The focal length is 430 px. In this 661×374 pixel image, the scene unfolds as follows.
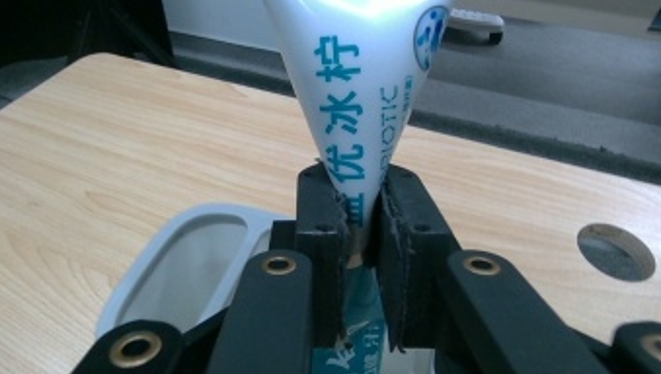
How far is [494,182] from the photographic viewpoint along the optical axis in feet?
1.155

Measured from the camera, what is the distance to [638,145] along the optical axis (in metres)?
1.290

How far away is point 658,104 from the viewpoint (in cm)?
143.7

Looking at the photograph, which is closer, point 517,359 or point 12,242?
point 517,359

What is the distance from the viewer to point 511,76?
5.002 ft

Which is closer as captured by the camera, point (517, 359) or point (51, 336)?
point (517, 359)

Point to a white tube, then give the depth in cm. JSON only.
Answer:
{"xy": [357, 55], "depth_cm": 7.3}

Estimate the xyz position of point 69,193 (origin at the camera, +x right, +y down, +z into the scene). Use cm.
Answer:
(-20.7, 0.5, 32.8)

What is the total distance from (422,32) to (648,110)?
1.706 metres

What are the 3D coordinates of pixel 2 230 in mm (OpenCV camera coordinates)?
(-240, 32, 302)

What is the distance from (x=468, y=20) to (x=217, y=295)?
5.637 ft

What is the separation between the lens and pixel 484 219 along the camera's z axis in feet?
1.066

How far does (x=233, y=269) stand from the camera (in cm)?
15.8

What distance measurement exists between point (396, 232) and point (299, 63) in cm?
3.7

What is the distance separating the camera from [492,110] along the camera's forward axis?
138.9 cm

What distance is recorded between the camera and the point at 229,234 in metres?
0.182

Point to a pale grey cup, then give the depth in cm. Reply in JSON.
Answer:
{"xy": [197, 260], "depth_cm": 18.5}

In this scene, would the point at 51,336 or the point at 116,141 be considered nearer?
the point at 51,336
